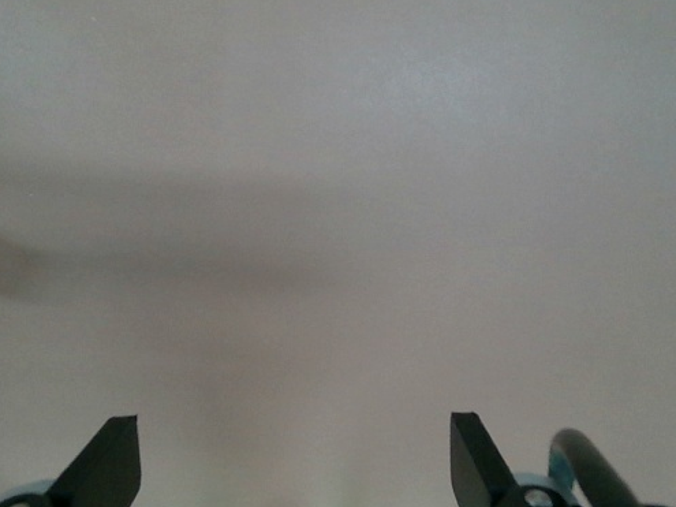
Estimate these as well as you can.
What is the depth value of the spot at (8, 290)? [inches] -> 26.0 inches
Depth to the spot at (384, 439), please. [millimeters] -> 703 millimeters
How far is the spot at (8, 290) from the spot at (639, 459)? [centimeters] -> 84.4 centimeters
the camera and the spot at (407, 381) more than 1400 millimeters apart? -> No
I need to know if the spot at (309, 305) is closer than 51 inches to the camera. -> Yes
